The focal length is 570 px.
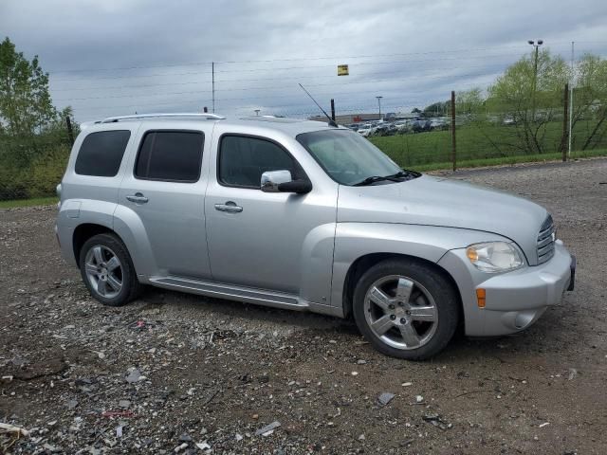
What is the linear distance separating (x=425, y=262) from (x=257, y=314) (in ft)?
6.16

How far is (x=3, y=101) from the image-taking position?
63.6 ft

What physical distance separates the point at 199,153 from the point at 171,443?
2.62 metres

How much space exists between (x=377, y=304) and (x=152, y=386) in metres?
1.71

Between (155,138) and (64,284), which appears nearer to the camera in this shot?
(155,138)

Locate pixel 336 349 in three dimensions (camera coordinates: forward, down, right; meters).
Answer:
(4.45, 0.95, 0.25)

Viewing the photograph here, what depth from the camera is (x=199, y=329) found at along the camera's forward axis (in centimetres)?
501

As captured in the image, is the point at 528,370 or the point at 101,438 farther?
the point at 528,370

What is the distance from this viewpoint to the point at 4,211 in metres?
13.7

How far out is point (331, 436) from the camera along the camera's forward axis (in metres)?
3.30

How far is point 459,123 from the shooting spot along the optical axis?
1872cm

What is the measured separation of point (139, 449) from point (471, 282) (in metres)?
2.34

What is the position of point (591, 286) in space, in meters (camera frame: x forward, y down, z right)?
(5.61, 0.58, 2.82)

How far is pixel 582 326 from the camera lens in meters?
4.66

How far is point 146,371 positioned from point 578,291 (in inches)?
159

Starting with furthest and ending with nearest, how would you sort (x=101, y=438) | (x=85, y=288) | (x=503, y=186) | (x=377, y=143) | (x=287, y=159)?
(x=377, y=143) → (x=503, y=186) → (x=85, y=288) → (x=287, y=159) → (x=101, y=438)

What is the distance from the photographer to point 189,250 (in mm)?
5074

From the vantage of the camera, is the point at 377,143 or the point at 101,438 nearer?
the point at 101,438

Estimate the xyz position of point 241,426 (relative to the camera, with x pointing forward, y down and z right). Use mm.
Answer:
(3445, 1196, -374)

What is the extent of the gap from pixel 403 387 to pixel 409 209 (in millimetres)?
1241

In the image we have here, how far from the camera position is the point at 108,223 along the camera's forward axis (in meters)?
5.50

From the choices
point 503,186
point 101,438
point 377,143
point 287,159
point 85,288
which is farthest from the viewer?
point 377,143

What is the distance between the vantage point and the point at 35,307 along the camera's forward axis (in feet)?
19.3
